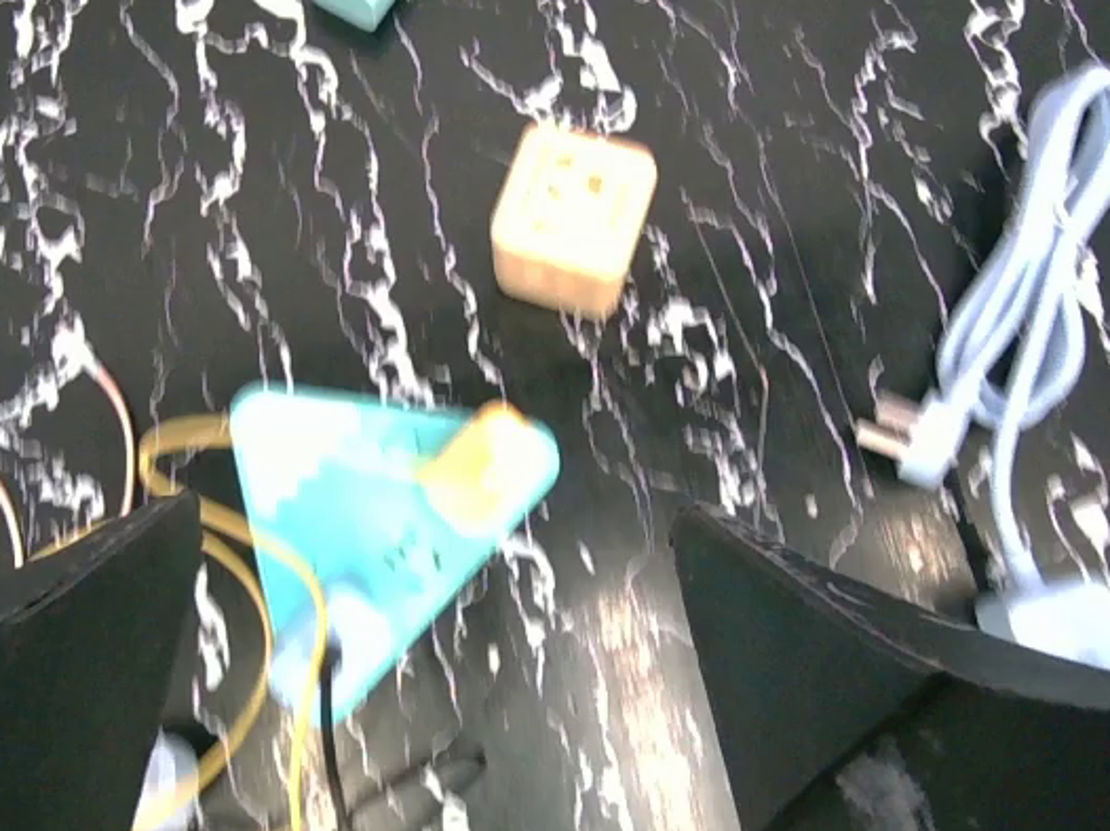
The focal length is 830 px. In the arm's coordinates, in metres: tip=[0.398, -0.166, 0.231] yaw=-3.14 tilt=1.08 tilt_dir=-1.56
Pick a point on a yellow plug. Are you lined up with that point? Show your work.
Yellow plug: at (475, 475)
Where the gripper would land if lowered straight down: (451, 559)
Offset right in the image ≈ 0.009 m
Offset up in the image ≈ 0.027 m
Image right, in the arm's axes = (cos(yaw), sin(yaw)) = (cos(-3.14), sin(-3.14)) = (-1.000, -0.002)
Image up, in the arm's axes = (-sin(yaw), cos(yaw)) = (0.002, -1.000)
Move = offset right · image right + offset up · image up = 0.009 · (-1.000, -0.002) + 0.027 · (0.002, -1.000) = (-0.009, -0.027) m
Target = tip + move = (0.398, -0.166) + (-0.009, -0.027) = (0.389, -0.193) m
Distance to move = √((-0.009)² + (-0.027)²) = 0.028 m
Lined up (within 0.02 m)? 0.028 ≥ 0.02, so no
